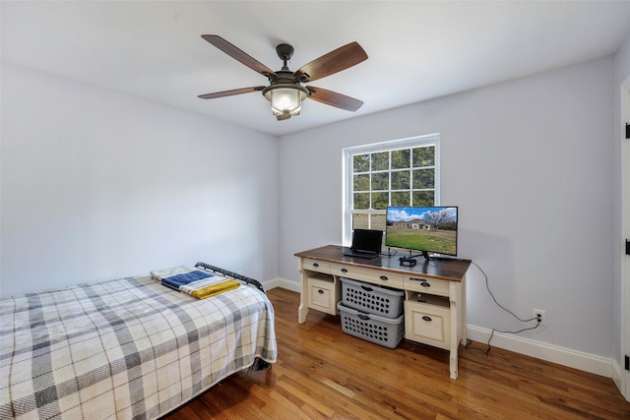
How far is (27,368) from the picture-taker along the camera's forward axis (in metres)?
1.15

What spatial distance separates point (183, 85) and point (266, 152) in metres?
1.67

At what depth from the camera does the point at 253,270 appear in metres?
3.79

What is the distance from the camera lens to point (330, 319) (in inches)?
118

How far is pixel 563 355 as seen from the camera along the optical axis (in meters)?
2.10

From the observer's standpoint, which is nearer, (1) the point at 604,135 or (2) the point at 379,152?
(1) the point at 604,135

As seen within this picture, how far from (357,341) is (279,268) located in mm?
1947

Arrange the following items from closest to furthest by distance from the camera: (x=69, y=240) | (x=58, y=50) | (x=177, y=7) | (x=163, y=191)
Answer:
(x=177, y=7) < (x=58, y=50) < (x=69, y=240) < (x=163, y=191)

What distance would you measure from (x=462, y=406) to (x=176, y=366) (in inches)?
70.7

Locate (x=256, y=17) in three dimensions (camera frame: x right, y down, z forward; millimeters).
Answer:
(-342, -1127, 1529)

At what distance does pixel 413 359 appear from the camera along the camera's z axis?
7.27 feet

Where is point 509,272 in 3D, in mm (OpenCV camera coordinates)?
(1720, 557, 2316)

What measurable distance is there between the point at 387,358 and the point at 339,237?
1553 mm

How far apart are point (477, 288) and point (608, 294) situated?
839 mm

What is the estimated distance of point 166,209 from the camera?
9.46 ft

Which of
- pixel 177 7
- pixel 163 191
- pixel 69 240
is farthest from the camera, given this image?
pixel 163 191

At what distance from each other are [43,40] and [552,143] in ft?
12.5

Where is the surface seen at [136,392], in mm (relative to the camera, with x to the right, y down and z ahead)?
(-913, 935, 1338)

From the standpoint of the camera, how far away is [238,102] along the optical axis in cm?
278

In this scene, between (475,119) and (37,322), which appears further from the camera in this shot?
(475,119)

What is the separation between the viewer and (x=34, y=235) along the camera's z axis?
6.95ft

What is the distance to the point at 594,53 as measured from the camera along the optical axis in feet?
6.21
